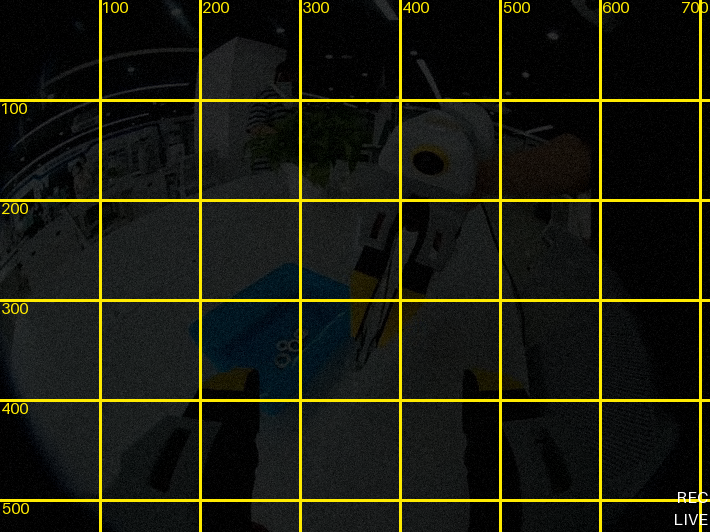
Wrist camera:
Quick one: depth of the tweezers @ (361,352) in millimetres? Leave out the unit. 169
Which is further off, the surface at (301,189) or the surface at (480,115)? surface at (301,189)
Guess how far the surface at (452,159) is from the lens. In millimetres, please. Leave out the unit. 137
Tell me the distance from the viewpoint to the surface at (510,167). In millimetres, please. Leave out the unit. 224
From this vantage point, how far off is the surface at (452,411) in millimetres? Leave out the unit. 191
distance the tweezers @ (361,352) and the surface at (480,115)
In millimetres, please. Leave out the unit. 205
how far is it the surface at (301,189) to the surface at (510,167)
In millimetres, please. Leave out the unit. 642
